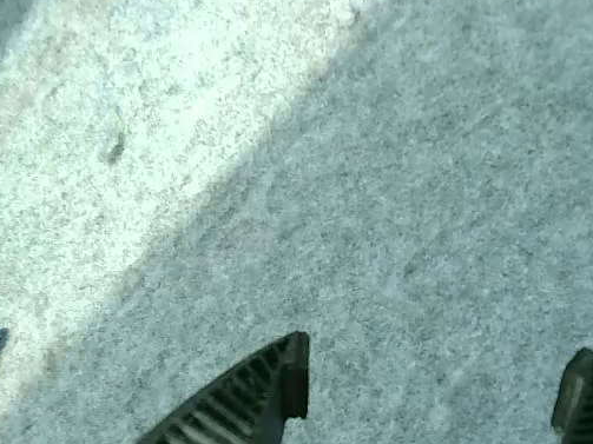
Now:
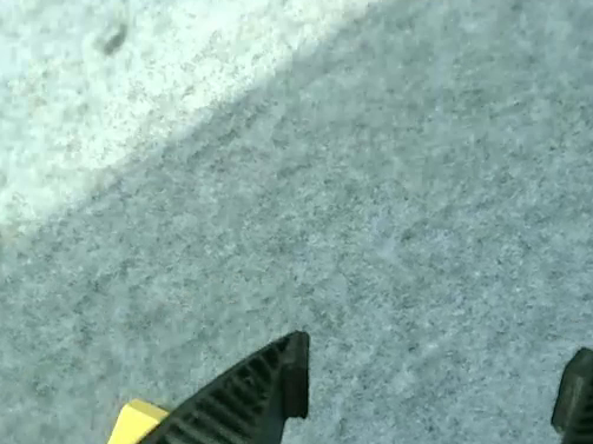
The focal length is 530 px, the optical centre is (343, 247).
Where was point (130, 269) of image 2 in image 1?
[166, 359]
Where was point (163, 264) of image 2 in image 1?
[194, 348]
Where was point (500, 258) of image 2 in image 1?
[504, 270]
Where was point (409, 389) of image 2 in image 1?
[445, 422]
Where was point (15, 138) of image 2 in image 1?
[49, 259]
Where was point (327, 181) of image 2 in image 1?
[323, 235]
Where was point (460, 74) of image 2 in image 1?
[426, 104]
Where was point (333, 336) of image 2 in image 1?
[361, 384]
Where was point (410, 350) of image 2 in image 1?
[439, 382]
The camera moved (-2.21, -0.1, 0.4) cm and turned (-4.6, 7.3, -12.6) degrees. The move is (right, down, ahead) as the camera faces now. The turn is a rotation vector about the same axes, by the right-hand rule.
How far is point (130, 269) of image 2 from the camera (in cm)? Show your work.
Same point in image 1: (166, 359)
Lens distortion: small
Corrected for the turn = (166, 359) rotated by (4.6, -7.3, 12.6) degrees = (73, 270)
Parallax in x = 73 − 130 = -57 px
Pixels from centre = 73 − 343 = -270 px
Depth = (focal length × move right − pixels from centre × move ahead) / parallax = (530 × (-2.21) − (-270) × 0.4) / (-57) = (-1171.3 − (-108)) / (-57) = -1063.3 / (-57) = 18.7 cm
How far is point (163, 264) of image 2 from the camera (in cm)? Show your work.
Same point in image 1: (194, 348)
Lens distortion: small
Corrected for the turn = (194, 348) rotated by (4.6, -7.3, 12.6) degrees = (106, 265)
Parallax in x = 106 − 163 = -57 px
Pixels from centre = 106 − 343 = -237 px
Depth = (focal length × move right − pixels from centre × move ahead) / parallax = (530 × (-2.21) − (-237) × 0.4) / (-57) = (-1171.3 − (-94.8)) / (-57) = -1076.5 / (-57) = 18.9 cm
